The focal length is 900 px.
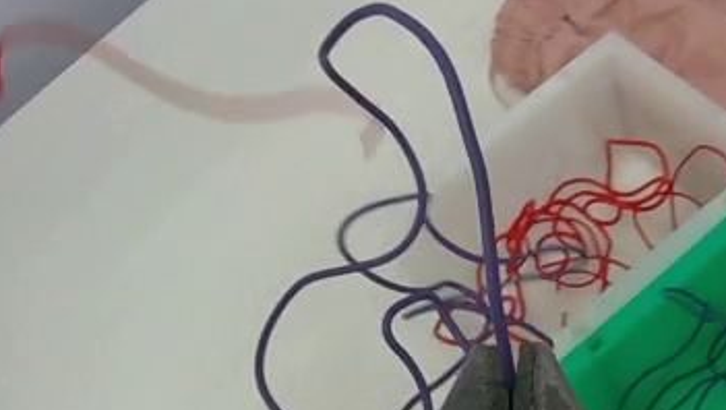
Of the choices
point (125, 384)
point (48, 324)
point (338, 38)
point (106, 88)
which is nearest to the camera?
point (125, 384)

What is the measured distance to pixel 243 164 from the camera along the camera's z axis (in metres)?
0.595

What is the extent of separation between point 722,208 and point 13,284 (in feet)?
1.457

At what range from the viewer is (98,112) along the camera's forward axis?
671 mm

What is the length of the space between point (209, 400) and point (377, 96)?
21.7 centimetres

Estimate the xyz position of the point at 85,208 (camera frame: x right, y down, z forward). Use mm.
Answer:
(-176, 3, 623)

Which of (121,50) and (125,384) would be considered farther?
(121,50)

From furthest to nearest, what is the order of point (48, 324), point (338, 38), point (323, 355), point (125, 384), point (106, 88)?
point (106, 88) > point (338, 38) > point (48, 324) > point (125, 384) > point (323, 355)

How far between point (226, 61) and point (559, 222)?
291mm

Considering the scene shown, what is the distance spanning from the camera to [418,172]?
54.7 cm

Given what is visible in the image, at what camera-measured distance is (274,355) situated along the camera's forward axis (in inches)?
19.92

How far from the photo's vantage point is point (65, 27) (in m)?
0.747

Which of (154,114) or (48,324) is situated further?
(154,114)

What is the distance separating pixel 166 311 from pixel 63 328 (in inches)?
2.70

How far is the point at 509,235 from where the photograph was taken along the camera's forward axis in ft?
1.539

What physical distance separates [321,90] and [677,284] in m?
0.314

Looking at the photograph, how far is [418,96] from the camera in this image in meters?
0.575

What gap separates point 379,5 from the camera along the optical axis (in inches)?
24.46

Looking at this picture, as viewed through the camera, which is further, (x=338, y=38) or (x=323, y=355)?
(x=338, y=38)

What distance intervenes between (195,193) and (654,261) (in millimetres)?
324

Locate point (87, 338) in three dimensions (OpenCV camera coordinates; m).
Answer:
(-0.159, 0.080, 0.560)

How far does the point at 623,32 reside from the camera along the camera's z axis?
487 mm

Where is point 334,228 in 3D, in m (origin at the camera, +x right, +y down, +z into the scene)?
(-0.015, 0.014, 0.539)
